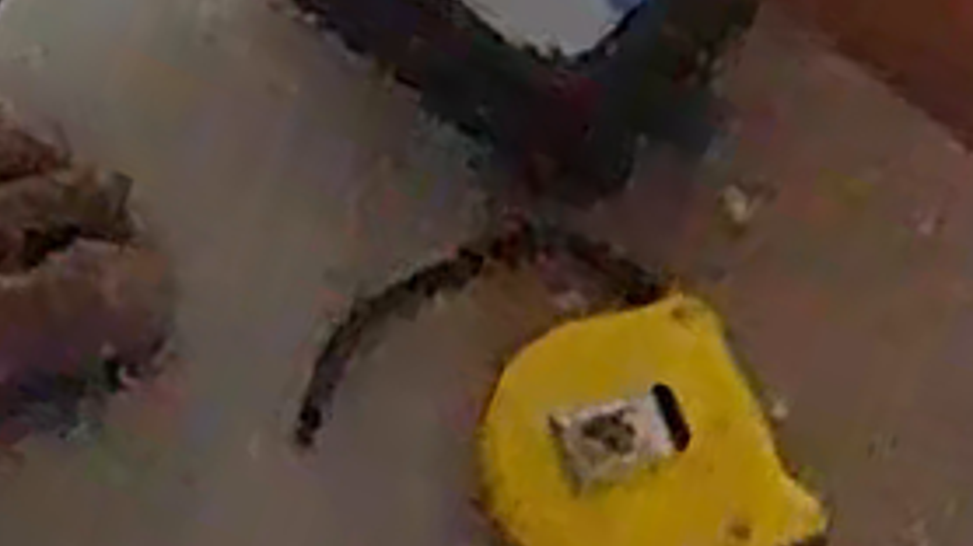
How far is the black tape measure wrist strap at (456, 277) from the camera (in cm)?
62.0
